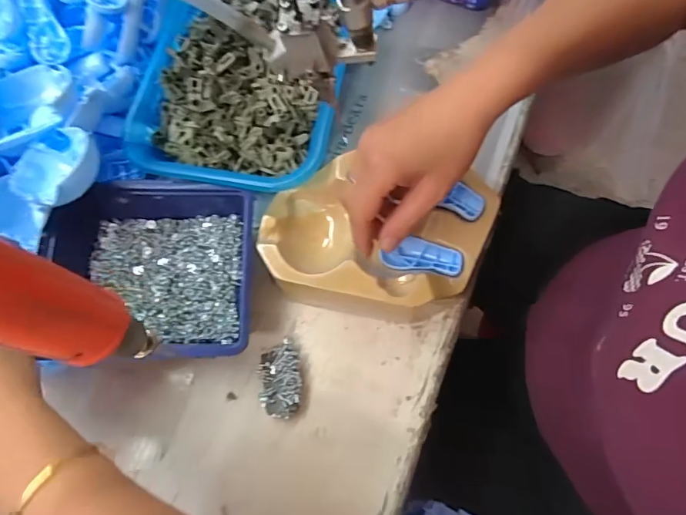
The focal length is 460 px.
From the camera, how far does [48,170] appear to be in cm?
37.4

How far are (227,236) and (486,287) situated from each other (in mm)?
337

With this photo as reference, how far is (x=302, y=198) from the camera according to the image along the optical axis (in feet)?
1.37

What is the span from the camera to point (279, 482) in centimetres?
36.8

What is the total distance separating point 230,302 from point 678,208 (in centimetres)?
33.0

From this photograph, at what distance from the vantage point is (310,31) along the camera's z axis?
22.1 centimetres

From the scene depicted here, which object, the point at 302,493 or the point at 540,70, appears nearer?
the point at 540,70

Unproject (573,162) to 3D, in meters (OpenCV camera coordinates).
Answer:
(0.588, -0.242, 1.172)

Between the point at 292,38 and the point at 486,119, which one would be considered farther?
the point at 486,119

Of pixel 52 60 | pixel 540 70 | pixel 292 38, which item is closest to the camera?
pixel 292 38

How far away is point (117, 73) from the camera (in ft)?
1.40

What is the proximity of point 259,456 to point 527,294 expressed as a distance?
379mm

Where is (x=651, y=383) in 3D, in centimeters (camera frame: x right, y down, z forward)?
(15.0, 6.1, 22.4)

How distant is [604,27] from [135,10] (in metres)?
0.39

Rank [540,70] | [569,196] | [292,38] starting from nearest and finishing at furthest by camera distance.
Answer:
[292,38] < [540,70] < [569,196]

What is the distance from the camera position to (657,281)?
0.26m

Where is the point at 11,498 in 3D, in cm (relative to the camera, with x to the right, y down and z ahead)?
(-17.4, 12.6, 24.1)

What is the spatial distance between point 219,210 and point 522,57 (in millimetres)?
278

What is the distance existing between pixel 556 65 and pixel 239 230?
28.2cm

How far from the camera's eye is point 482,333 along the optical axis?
1.952 feet

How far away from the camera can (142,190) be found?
0.39 meters

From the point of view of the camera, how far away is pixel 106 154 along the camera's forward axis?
0.44m

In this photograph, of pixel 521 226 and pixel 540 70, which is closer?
pixel 540 70
